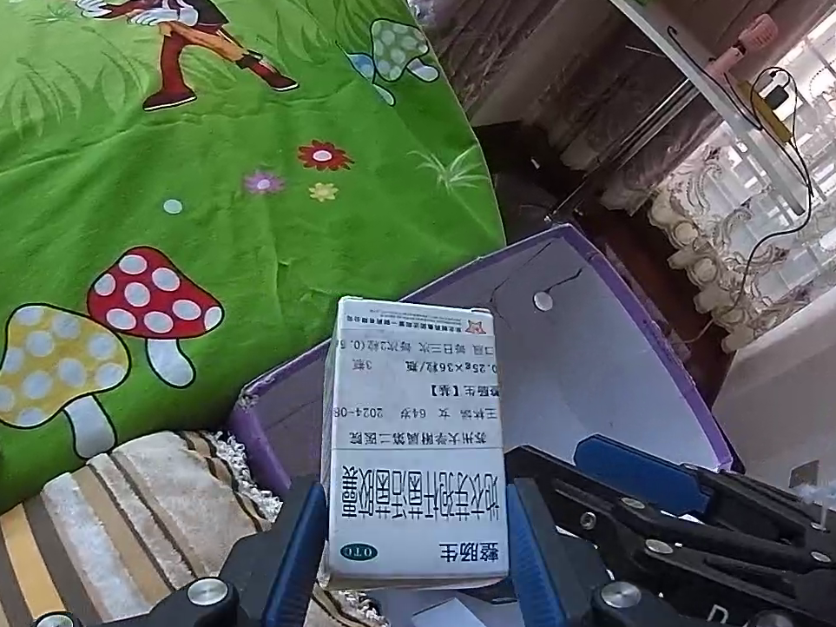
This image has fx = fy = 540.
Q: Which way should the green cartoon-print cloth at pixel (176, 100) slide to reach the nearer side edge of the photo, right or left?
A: Left.
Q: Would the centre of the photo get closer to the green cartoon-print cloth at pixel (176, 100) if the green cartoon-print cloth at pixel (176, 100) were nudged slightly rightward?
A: Yes.
